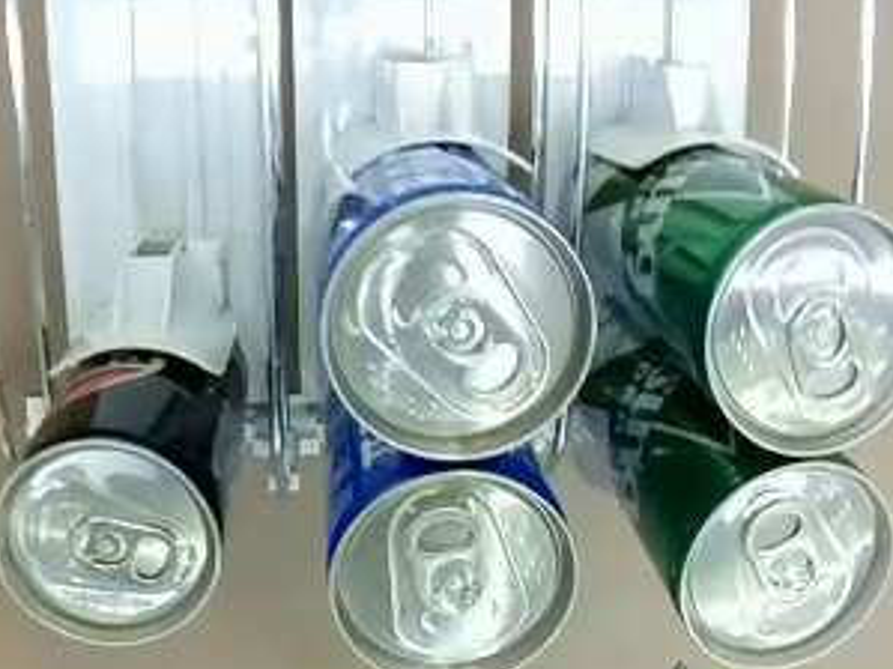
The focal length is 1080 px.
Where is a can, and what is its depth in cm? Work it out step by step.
Location: (455, 297)
Opposite edges: (324, 300), (589, 300)
Size in pixels = 589 - 324 = 265 px
True size ≈ 5.1 cm
Distance from the camera = focal length · true size / size in pixels = 1080 · 5.1 / 265 = 20.8 cm
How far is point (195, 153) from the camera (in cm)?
31.9
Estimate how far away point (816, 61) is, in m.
0.303
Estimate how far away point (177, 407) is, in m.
0.252
